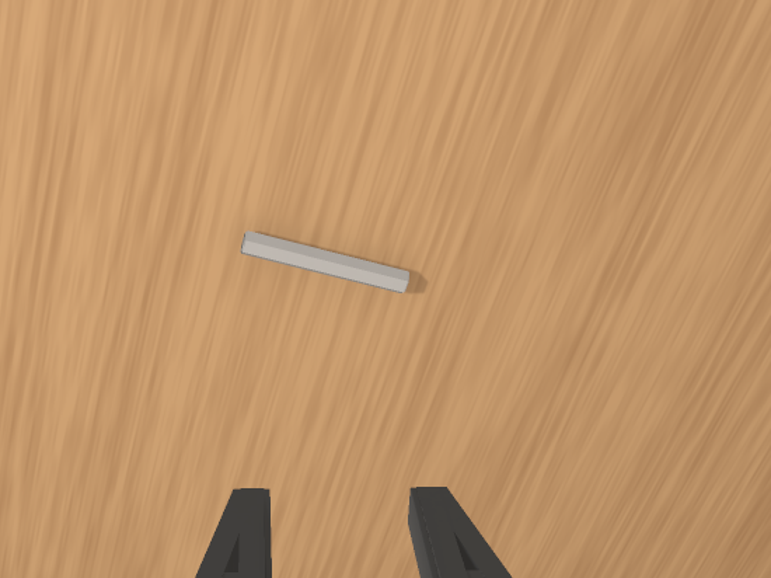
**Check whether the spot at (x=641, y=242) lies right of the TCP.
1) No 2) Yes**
2

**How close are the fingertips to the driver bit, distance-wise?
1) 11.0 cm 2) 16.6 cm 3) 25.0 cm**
1

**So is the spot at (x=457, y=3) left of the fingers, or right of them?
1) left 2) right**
2

